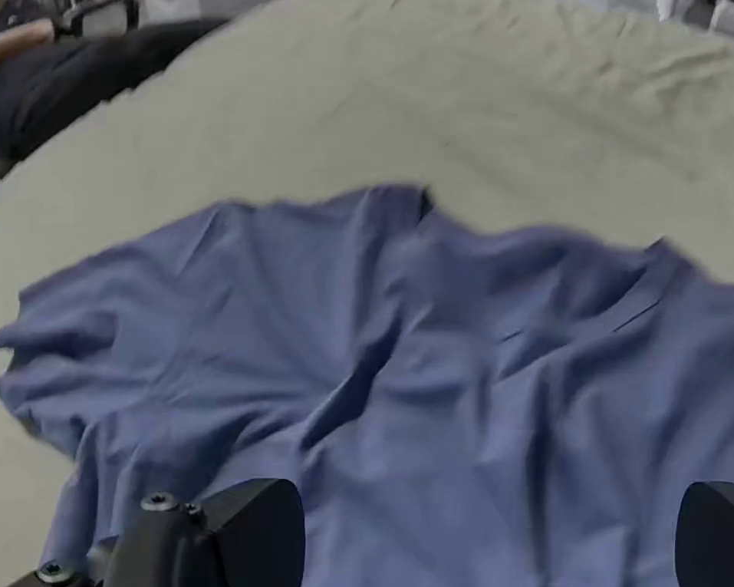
Query: Is the spot at pixel x=447, y=214 further back in the scene than the spot at pixel x=682, y=425? Return a boolean.
Result: true
Query: Is the spot at pixel x=297, y=176 further back in the scene than the spot at pixel x=365, y=563? Return a boolean.
Result: true
Query: Is the spot at pixel x=632, y=334 further back in the scene than the spot at pixel x=553, y=551? Return a boolean.
Result: true
